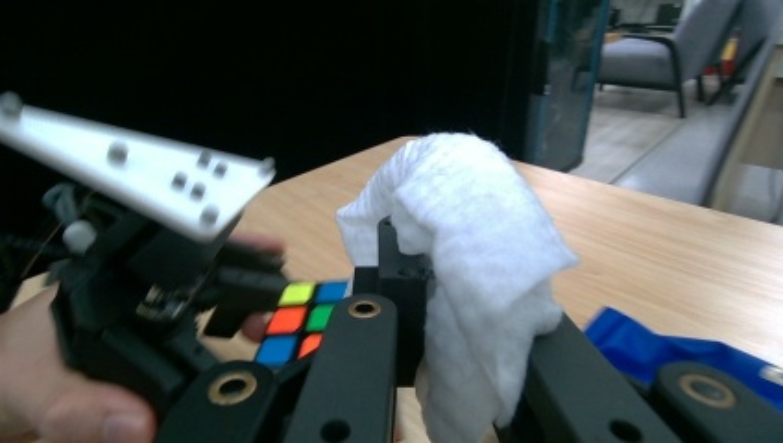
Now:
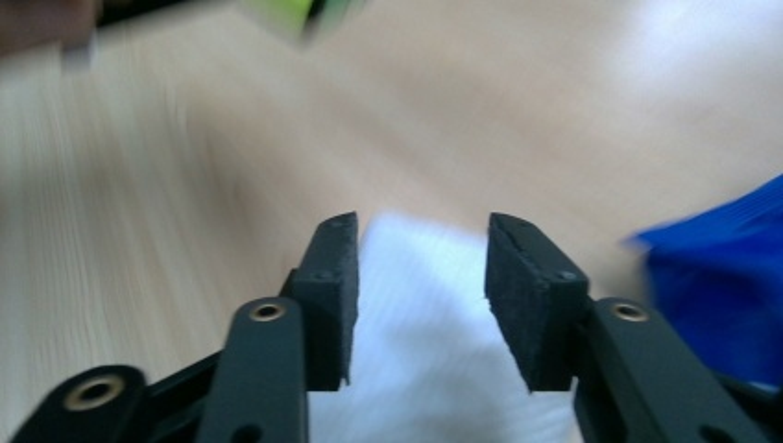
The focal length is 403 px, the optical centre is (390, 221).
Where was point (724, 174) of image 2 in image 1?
hidden
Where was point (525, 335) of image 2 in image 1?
on the gripper
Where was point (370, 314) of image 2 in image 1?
out of view
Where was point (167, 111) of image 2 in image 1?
hidden
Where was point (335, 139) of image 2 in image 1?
hidden
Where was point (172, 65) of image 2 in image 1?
hidden
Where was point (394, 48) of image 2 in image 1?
[324, 261]
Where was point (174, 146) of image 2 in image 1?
hidden
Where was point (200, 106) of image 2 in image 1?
hidden
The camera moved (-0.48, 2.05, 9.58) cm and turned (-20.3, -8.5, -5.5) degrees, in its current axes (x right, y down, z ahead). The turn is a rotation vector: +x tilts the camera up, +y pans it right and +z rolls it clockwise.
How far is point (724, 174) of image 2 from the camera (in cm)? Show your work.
In image 1: hidden, so can't triangulate
Depth by eye ≈ 18.0 cm
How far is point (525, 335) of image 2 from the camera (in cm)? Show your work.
In image 1: it moves with the camera, so can't triangulate
Depth by eye ≈ 8.0 cm
